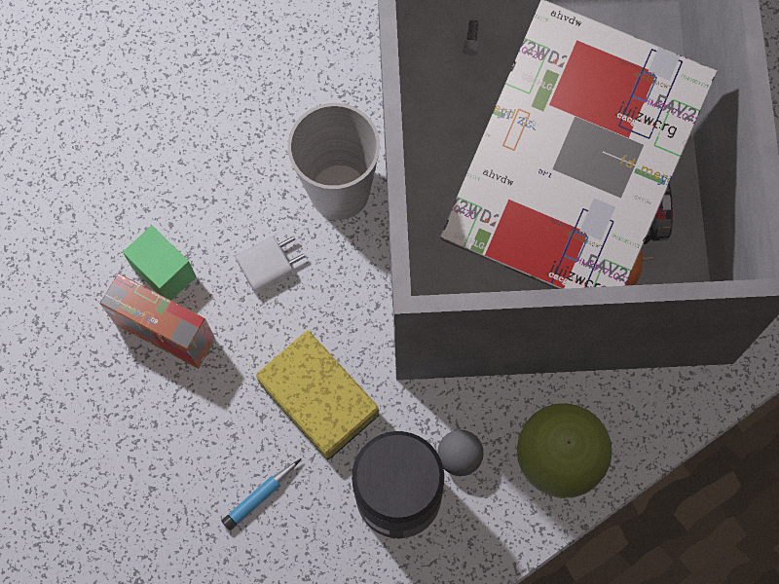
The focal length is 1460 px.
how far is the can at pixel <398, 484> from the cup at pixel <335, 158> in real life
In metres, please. Roughly 0.3 meters
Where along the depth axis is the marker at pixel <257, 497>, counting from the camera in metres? Roughly 1.3 meters
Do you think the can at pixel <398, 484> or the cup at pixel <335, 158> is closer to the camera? The can
